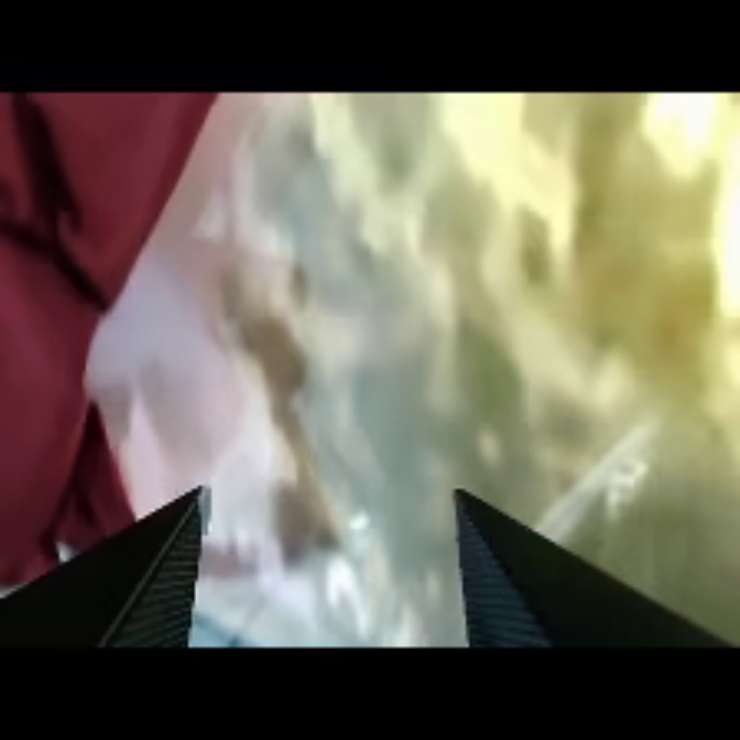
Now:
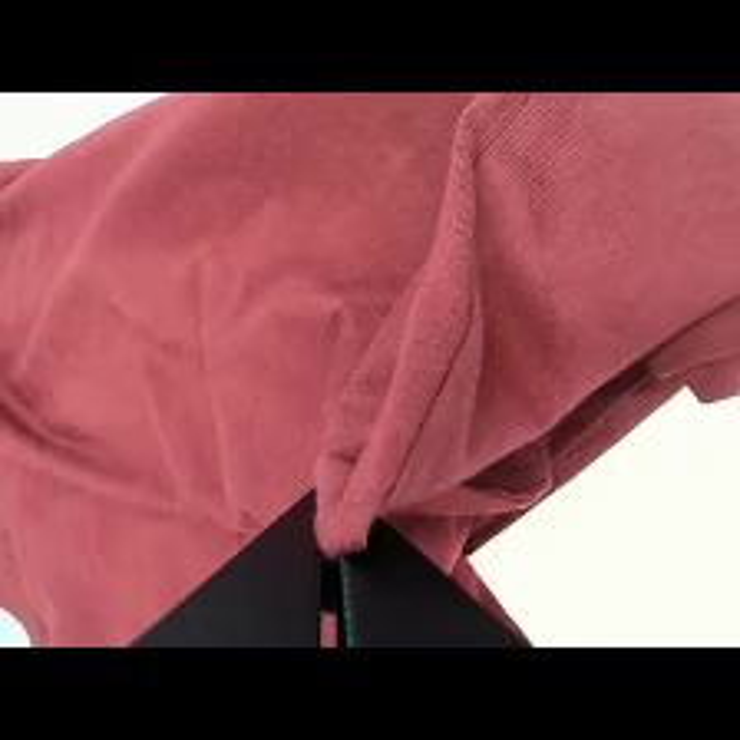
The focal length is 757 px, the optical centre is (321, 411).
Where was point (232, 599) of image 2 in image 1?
on the gripper
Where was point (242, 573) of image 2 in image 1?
on the gripper
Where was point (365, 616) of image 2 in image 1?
on the gripper
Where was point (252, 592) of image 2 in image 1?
on the gripper
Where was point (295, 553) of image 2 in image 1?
on the gripper
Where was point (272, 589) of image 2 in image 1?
on the gripper
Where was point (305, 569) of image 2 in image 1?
on the gripper
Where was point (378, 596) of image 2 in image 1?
on the gripper
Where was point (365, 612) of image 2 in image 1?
on the gripper
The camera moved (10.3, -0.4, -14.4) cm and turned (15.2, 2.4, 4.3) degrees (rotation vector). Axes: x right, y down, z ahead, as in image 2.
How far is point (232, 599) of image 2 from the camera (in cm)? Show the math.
Match in image 1: it moves with the camera, so can't triangulate
Depth by eye ≈ 13.5 cm
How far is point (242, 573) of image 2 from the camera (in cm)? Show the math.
Match in image 1: it moves with the camera, so can't triangulate
Depth by eye ≈ 14.6 cm
